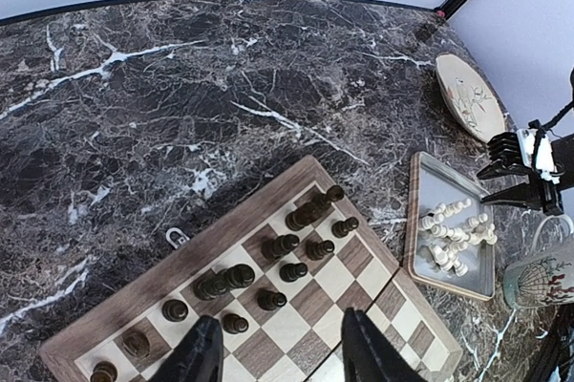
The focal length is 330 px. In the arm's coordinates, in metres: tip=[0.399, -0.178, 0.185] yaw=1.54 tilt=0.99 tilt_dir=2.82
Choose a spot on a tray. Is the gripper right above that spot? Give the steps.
Tray: pixel (435, 183)
Going straight down, the gripper lands at: (195, 322)
Offset right in the picture ≈ 0.299 m
Offset up in the picture ≈ 0.164 m
Picture right, in the arm's axes = (cos(yaw), sin(yaw)) = (cos(1.54), sin(1.54)) = (0.031, 1.000)
Picture up, in the arm's axes = (-sin(yaw), cos(yaw)) = (-1.000, 0.031)
Move = offset right * picture right + offset up * picture up = 0.299 * (0.031, 1.000) + 0.164 * (-1.000, 0.031) = (-0.155, 0.304) m
New position = tip + move = (0.399, -0.178) + (-0.155, 0.304) = (0.244, 0.126) m
Distance to move = sqrt((-0.155)^2 + 0.304^2) = 0.341 m
Lined up (within 0.02 m)? 0.341 >= 0.02, so no
